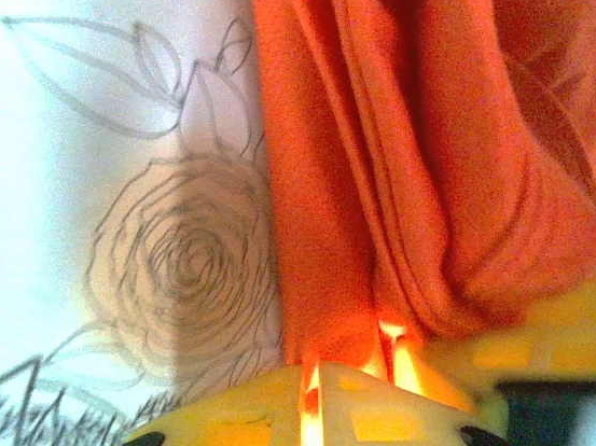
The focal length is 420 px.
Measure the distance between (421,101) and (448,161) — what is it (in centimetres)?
1.6

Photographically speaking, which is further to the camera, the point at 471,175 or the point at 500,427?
the point at 471,175

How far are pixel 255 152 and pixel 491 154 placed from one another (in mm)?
58

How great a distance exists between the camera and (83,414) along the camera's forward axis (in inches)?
2.57

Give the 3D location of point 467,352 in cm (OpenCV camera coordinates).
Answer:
(3.4, 2.6, 8.3)

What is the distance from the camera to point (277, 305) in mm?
92

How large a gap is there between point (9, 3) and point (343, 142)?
6.2 cm

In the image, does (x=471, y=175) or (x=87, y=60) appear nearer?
(x=87, y=60)

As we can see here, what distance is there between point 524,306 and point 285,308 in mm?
55

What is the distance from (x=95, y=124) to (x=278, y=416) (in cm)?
5.4

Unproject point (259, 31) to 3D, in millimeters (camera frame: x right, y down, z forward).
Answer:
(-7, -37, 81)

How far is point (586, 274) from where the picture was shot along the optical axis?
0.319 feet

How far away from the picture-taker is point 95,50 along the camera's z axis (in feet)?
0.202

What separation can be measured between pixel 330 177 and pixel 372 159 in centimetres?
1.0

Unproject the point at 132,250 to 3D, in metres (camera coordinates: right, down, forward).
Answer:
(-0.027, 0.004, 0.068)

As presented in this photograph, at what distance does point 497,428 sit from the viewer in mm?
65

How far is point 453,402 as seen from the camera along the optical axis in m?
0.075

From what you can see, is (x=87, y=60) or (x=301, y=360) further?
(x=301, y=360)

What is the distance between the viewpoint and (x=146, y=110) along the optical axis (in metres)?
0.068

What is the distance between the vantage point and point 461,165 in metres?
0.101

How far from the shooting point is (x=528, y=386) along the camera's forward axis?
0.063m

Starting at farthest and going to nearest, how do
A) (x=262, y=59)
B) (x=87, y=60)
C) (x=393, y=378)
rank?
1. (x=393, y=378)
2. (x=262, y=59)
3. (x=87, y=60)

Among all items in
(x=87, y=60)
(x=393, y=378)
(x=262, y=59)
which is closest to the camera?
(x=87, y=60)
